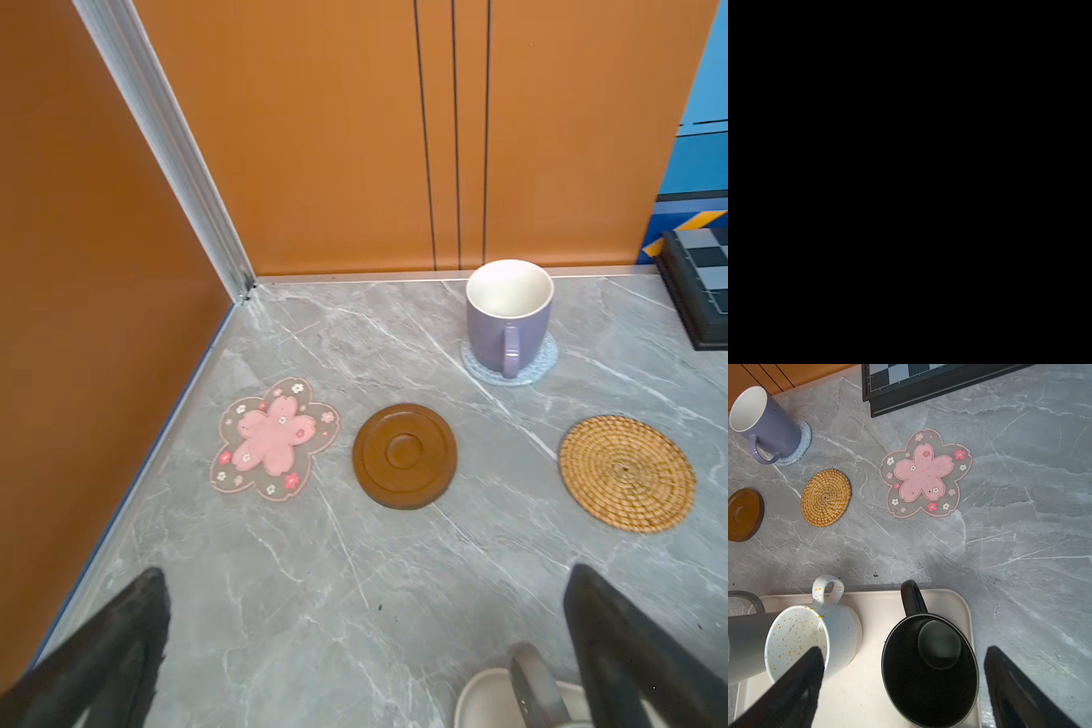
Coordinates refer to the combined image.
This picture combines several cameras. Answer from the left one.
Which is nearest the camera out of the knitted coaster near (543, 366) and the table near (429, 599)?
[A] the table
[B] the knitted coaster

A

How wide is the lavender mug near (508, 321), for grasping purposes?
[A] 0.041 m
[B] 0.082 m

B

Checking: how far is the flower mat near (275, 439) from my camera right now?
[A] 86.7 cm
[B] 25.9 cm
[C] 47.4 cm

C

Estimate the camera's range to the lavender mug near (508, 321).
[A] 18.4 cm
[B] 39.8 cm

B

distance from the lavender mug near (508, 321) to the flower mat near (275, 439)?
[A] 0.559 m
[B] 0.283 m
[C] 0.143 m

B

